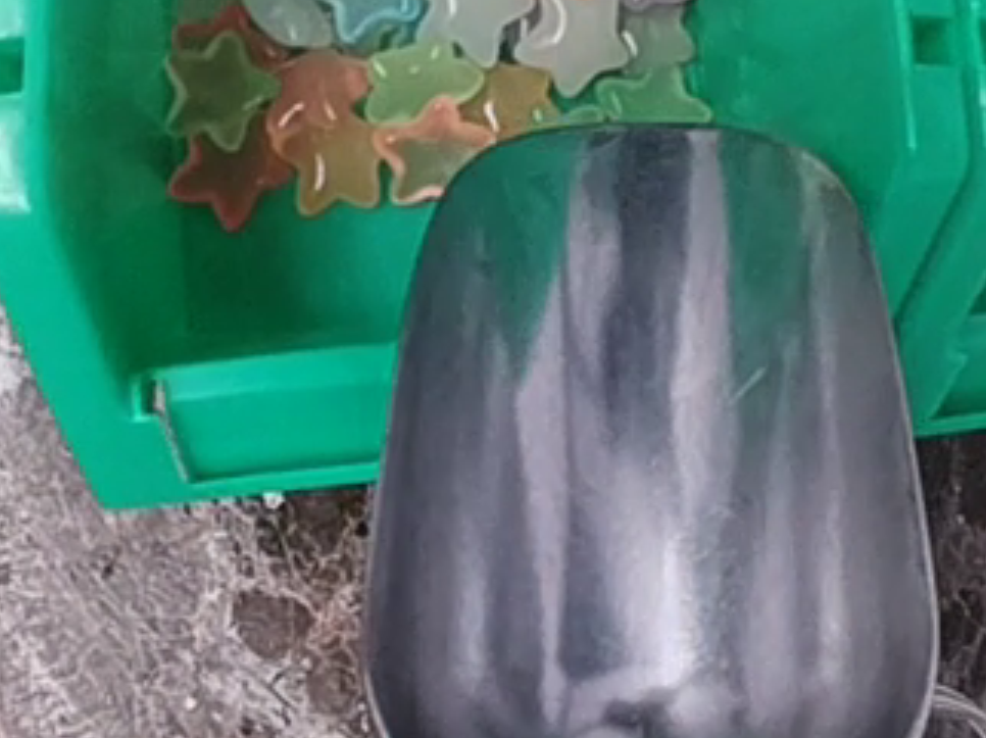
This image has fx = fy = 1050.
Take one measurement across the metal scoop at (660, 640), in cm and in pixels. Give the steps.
Real size ≈ 5.7 cm
Endpoints: (368, 640), (935, 640)
Size in the image = 935 - 368 = 567 px
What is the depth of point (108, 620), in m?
0.20
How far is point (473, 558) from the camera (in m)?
0.10
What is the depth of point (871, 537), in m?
0.10
